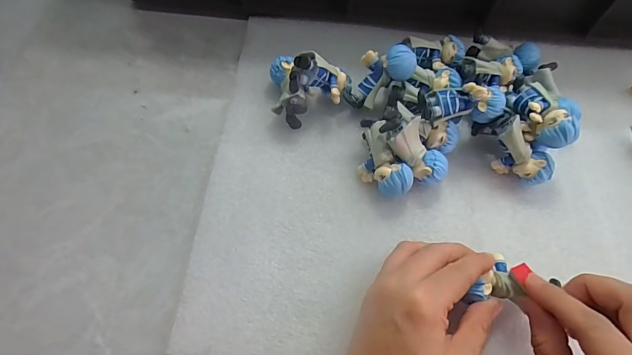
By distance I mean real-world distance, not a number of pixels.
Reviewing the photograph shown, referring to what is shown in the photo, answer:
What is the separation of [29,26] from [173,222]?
0.267 meters

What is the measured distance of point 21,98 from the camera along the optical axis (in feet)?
1.039

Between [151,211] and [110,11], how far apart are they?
0.785ft

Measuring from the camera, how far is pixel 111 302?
9.58 inches

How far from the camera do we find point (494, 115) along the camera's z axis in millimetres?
278

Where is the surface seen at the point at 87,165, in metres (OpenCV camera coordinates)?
(-0.177, -0.010, 0.290)

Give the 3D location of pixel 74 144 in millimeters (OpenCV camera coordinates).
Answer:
(-194, -26, 300)

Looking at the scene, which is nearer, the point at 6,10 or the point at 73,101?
the point at 73,101

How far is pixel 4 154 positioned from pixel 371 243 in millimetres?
292

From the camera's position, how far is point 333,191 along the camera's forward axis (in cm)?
28.9

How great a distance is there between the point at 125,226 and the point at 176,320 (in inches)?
3.28

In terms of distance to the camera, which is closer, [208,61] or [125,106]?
[125,106]

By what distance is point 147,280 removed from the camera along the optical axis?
0.253m

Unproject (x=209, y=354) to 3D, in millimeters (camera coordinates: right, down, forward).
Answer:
(-64, 107, 223)

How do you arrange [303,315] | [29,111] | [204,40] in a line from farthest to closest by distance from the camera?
[204,40], [29,111], [303,315]

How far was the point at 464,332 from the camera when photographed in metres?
0.213

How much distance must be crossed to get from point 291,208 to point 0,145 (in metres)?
0.236

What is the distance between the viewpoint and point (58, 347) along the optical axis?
22.8cm

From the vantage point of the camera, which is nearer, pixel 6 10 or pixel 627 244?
pixel 627 244

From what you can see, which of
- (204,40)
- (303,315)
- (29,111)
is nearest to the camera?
(303,315)

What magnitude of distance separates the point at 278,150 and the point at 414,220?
0.394ft

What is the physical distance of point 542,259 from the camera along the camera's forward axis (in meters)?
0.271

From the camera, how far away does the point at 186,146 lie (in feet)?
1.003
